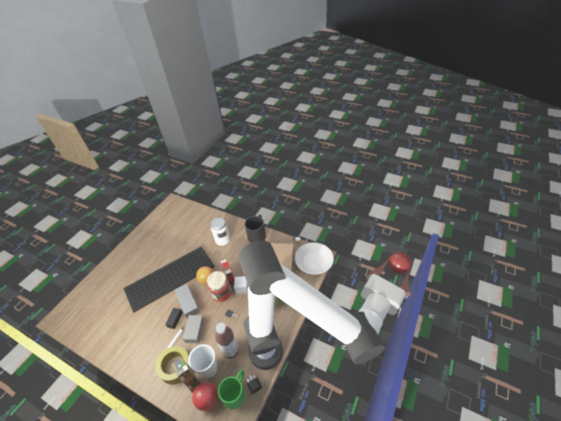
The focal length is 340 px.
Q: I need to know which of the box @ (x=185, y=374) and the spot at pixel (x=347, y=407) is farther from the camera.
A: the spot at pixel (x=347, y=407)
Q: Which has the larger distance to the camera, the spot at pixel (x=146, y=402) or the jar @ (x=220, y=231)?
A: the spot at pixel (x=146, y=402)
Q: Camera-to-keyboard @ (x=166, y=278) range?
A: 1.40 m
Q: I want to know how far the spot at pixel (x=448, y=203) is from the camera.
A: 2.47 m
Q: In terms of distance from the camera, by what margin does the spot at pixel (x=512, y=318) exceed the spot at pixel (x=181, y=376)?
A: 0.86 m
